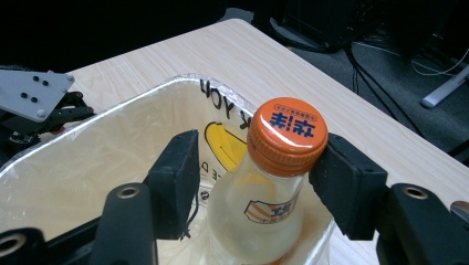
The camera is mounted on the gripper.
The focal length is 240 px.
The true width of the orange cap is 2.5 cm.
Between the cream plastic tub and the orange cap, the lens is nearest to the orange cap.
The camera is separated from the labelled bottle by 10.0 cm.
